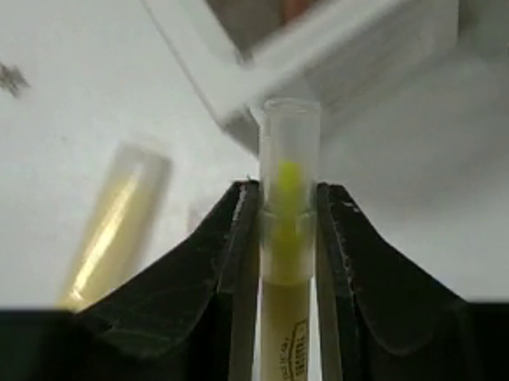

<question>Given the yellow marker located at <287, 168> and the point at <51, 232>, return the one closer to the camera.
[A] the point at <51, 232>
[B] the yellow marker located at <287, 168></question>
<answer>B</answer>
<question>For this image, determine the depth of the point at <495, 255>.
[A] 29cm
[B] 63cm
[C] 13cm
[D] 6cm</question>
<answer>A</answer>
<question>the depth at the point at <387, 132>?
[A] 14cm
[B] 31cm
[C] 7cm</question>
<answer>B</answer>
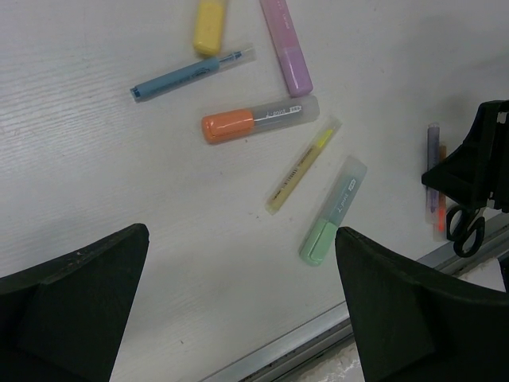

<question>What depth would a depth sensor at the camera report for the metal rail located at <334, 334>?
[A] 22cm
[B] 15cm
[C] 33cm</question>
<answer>C</answer>
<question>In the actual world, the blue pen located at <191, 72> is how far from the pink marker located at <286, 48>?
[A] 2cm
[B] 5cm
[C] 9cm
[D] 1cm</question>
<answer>C</answer>
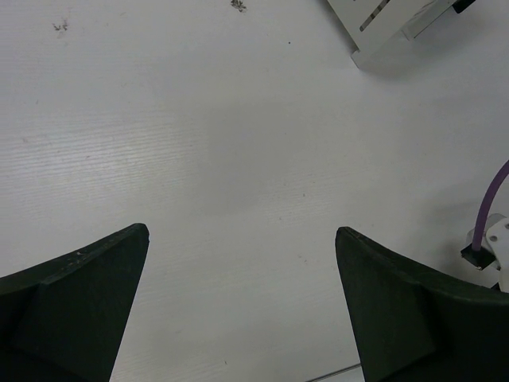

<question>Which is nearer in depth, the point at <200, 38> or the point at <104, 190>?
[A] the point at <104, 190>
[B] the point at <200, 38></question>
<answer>A</answer>
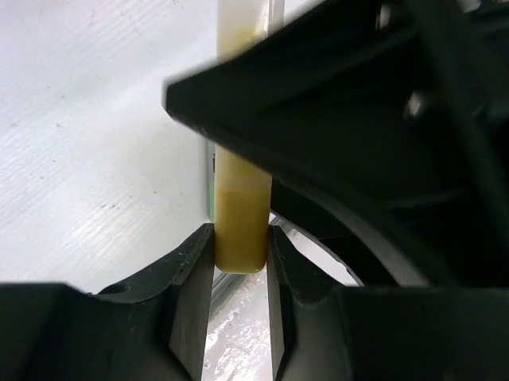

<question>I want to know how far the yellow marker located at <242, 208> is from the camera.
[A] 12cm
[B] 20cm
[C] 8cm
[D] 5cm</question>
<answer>A</answer>
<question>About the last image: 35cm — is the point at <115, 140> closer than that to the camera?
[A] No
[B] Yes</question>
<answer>B</answer>
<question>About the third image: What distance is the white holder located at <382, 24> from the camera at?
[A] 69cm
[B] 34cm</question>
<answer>B</answer>
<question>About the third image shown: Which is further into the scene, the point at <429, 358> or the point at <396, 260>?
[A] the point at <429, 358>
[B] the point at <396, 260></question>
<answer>B</answer>
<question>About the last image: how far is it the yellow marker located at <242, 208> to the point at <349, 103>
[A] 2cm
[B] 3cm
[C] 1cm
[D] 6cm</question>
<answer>D</answer>
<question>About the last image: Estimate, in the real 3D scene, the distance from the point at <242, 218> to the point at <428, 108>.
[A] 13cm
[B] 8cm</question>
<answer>B</answer>
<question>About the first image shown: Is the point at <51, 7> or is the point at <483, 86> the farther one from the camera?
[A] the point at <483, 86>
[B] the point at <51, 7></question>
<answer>B</answer>
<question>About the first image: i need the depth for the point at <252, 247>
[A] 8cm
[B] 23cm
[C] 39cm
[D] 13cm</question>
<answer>D</answer>
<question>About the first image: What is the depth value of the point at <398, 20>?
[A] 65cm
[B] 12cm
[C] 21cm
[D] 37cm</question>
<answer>C</answer>
